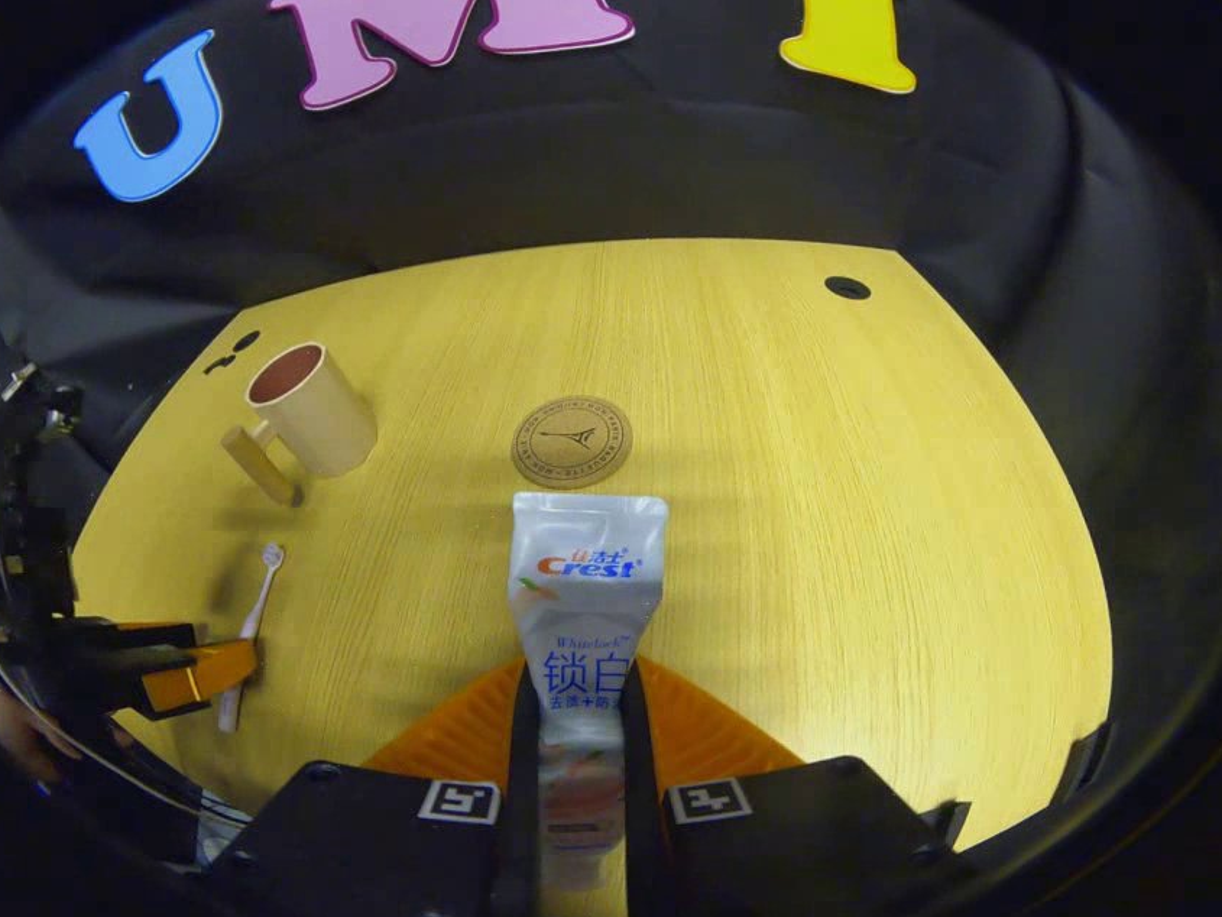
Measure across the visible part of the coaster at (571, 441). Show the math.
True span ≈ 9.3 cm
Opposite edges: (514, 442), (631, 442)
Apparent span = 631 − 514 = 117 px
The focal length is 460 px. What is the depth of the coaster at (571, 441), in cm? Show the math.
Depth = focal length × true span / apparent span = 460 × 9.3 / 117 = 36.6 cm
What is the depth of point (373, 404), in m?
0.437
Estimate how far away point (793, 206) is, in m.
0.456
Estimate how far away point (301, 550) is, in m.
0.329
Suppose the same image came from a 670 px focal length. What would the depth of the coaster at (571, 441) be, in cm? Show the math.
Depth = focal length × true span / apparent span = 670 × 9.3 / 117 = 53.3 cm
